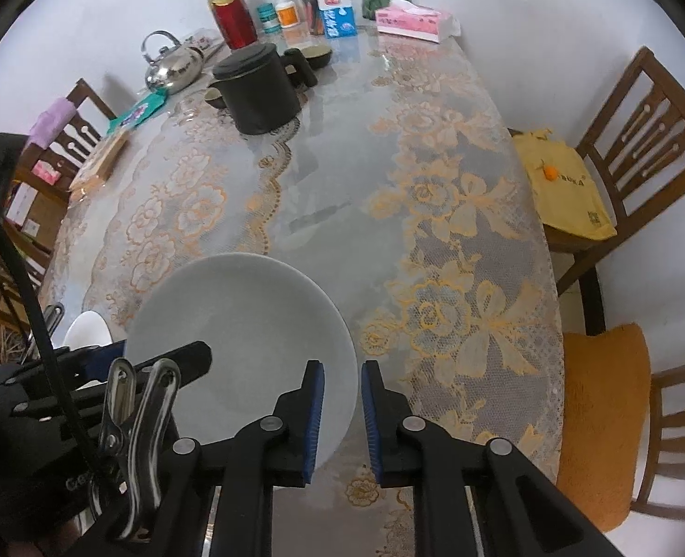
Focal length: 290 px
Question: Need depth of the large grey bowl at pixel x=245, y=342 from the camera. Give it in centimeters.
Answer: Roughly 16.0 cm from the viewpoint.

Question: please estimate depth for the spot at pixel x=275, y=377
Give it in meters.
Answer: Depth: 0.159 m.

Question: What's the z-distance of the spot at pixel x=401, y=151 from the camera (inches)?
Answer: Roughly 11.0 in from the viewpoint.

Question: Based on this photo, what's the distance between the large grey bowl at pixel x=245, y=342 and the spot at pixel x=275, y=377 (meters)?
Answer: Roughly 0.028 m in a straight line.

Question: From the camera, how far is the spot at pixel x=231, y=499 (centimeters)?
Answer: It's about 4.5 cm away.

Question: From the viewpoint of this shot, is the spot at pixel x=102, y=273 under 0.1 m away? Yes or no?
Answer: No

